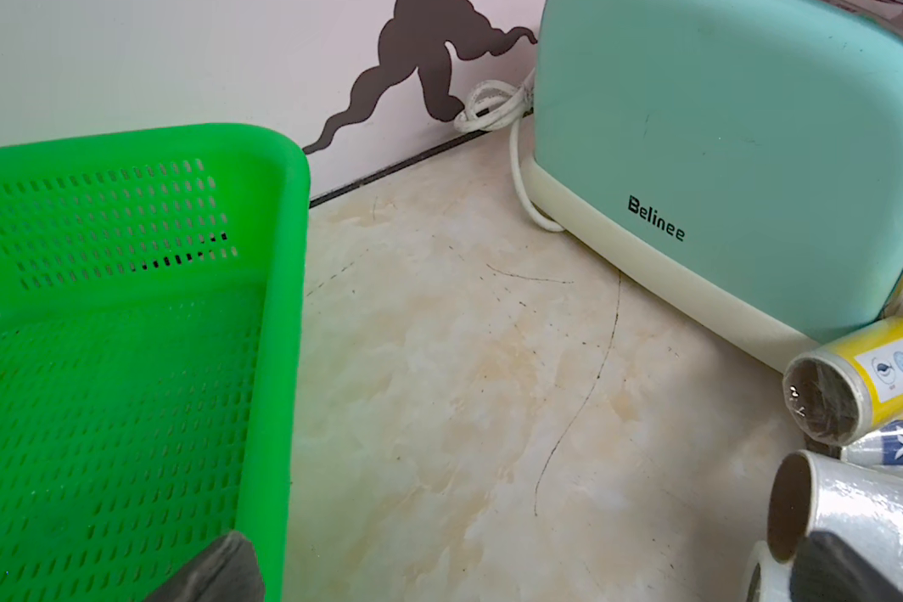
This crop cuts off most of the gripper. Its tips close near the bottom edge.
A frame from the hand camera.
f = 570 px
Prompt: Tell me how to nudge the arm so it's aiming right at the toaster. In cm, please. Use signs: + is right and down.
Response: (+11.9, -1.7)

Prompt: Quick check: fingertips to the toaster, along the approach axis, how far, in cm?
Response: 21.2

